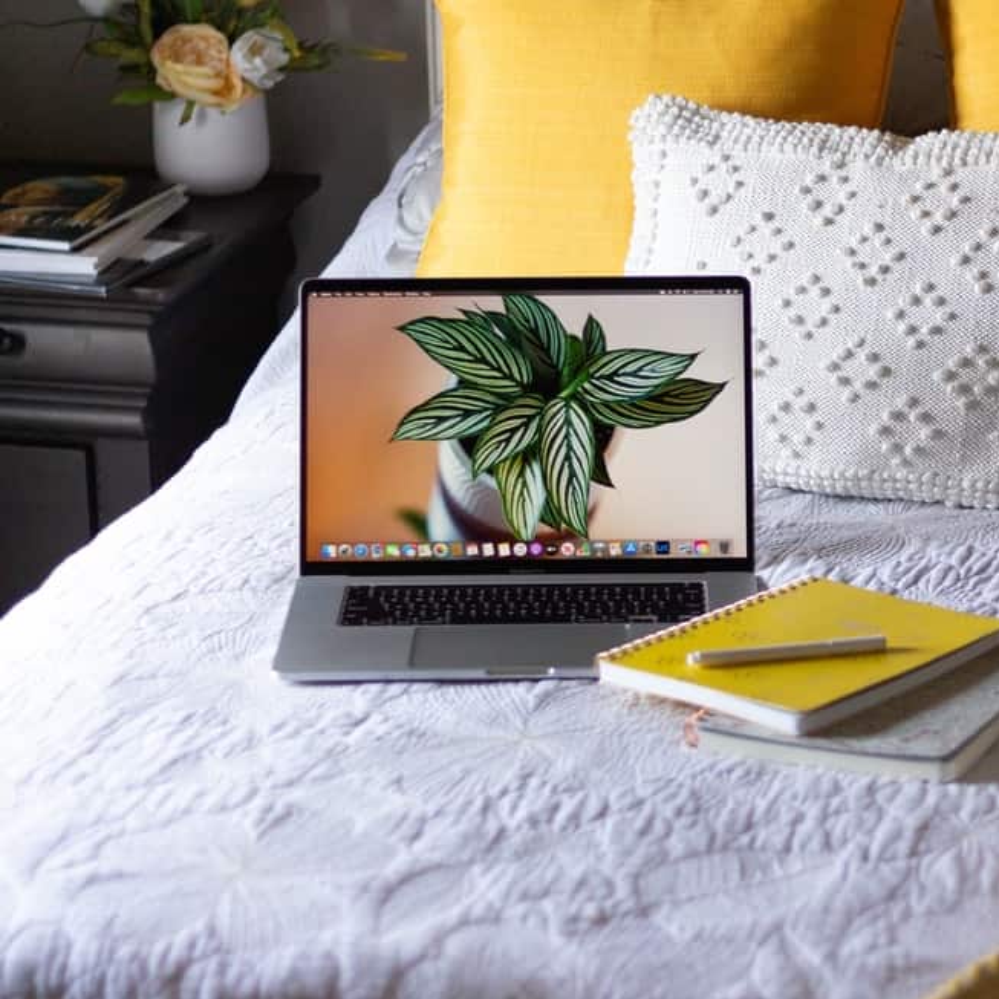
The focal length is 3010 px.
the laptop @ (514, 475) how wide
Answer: 0.4 m
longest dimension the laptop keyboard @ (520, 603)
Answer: I make the laptop keyboard @ (520, 603) about 0.3 m.
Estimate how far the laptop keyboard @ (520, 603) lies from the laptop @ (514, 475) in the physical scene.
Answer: approx 0.1 m
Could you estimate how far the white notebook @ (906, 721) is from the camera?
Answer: Around 2.1 m.
